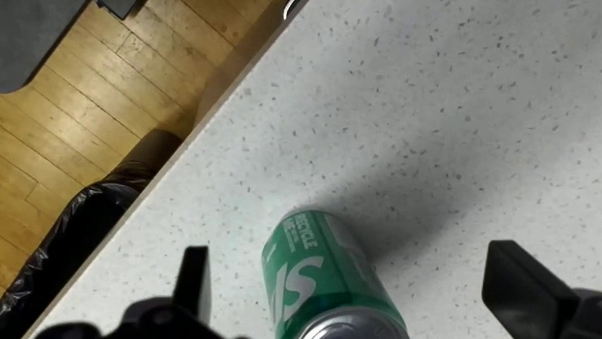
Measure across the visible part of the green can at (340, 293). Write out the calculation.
Physical size: about 5.3 cm
Opposite edges: (269, 307), (382, 285)
Size in the image = sqrt((382 - 269)^2 + (307 - 285)^2) = 115 px
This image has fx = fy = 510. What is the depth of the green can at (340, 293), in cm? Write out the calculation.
Depth = focal length * physical size / size in the image = 510 * 5.3 / 115 = 23.5 cm
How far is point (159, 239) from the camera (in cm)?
30.2
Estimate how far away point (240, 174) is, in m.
0.289
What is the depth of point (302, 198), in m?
0.296
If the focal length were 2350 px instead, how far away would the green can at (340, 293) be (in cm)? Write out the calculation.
Depth = focal length * physical size / size in the image = 2350 * 5.3 / 115 = 108.3 cm
